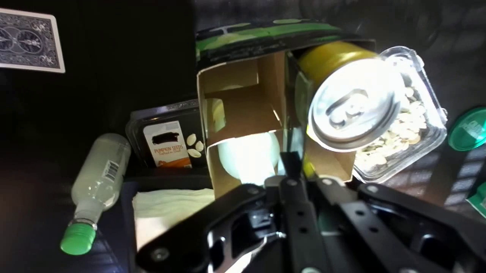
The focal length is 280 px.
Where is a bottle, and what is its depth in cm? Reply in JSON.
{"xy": [95, 192], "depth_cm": 30.4}
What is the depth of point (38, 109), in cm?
35.0
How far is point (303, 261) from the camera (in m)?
0.07
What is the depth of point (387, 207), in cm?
11.1
